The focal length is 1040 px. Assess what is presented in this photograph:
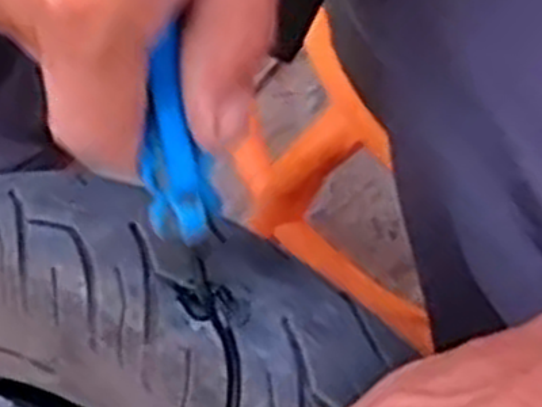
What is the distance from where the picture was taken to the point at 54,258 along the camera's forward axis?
1.012 ft

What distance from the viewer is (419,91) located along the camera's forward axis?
1.090 ft

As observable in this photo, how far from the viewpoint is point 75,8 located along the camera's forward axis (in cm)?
20.5

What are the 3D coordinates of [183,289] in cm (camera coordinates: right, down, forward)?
(-2.5, 2.4, 29.3)

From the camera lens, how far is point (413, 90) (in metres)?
0.333

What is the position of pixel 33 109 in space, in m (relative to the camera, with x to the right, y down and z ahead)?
(-0.130, -0.051, 0.561)

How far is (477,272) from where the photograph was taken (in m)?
0.348

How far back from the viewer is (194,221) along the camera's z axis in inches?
10.52

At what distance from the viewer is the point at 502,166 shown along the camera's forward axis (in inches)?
12.88

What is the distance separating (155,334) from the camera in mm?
289

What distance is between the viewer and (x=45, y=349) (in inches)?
12.46

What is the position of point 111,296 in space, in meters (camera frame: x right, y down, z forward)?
(-0.045, 0.026, 0.296)
